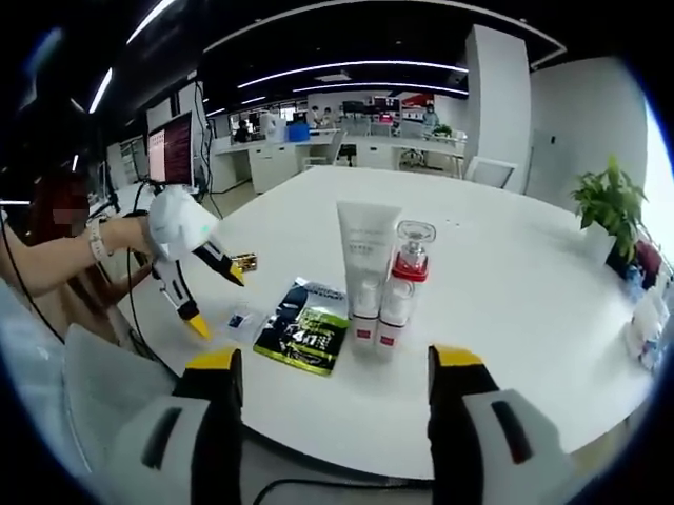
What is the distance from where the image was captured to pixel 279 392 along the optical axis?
0.222m

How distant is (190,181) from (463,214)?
0.833 metres

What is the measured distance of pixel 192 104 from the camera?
9.476 feet

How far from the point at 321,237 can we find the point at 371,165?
2080mm

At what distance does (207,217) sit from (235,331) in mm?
185

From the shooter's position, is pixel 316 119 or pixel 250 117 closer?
pixel 250 117

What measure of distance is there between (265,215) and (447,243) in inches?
20.69

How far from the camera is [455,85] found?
3751mm

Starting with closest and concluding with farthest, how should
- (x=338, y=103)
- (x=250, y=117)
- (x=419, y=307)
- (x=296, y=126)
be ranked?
(x=419, y=307) → (x=296, y=126) → (x=250, y=117) → (x=338, y=103)

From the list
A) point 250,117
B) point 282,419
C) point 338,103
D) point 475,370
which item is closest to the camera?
point 475,370

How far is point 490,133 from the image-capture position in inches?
70.58

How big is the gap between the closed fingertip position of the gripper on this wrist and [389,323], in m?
0.096

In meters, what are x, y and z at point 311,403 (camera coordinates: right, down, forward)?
(-0.027, 0.175, 0.211)

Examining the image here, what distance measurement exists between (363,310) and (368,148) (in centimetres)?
238.7

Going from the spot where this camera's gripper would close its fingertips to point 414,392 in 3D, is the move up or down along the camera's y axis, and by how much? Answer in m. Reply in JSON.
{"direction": "down", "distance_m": 0.113}

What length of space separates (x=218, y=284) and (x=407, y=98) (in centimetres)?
608.5

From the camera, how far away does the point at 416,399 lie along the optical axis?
0.671 ft

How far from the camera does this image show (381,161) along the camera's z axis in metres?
2.275

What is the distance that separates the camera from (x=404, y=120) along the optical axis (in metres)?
4.253

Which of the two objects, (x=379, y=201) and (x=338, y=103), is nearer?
(x=379, y=201)

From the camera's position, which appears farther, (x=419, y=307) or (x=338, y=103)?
(x=338, y=103)

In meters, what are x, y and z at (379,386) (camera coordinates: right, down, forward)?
(0.053, 0.161, 0.225)

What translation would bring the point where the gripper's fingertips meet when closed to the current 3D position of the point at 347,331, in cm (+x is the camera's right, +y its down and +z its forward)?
(0.6, 5.8, 17.0)

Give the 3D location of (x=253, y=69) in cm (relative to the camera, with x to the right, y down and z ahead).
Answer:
(-184.6, -410.9, 348.8)

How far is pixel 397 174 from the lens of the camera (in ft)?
3.376

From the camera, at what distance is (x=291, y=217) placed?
0.639 metres

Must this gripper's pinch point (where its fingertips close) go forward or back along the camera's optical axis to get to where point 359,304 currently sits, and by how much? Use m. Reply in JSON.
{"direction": "forward", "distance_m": 0.091}
